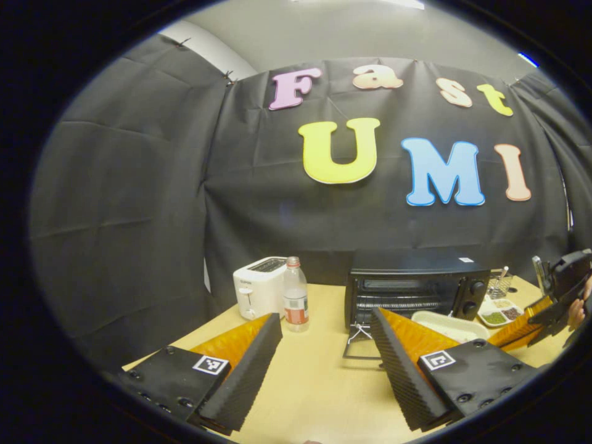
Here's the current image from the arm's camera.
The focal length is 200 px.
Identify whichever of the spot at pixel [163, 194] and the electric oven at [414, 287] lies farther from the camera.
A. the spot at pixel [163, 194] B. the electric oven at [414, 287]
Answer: A
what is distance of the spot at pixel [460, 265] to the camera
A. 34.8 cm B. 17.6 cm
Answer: A
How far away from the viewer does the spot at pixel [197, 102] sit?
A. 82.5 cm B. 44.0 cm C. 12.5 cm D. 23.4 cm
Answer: A
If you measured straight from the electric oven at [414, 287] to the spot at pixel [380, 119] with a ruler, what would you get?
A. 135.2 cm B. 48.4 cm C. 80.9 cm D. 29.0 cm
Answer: C
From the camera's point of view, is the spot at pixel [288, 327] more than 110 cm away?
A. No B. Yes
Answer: A
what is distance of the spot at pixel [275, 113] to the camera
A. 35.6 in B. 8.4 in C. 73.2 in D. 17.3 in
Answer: A
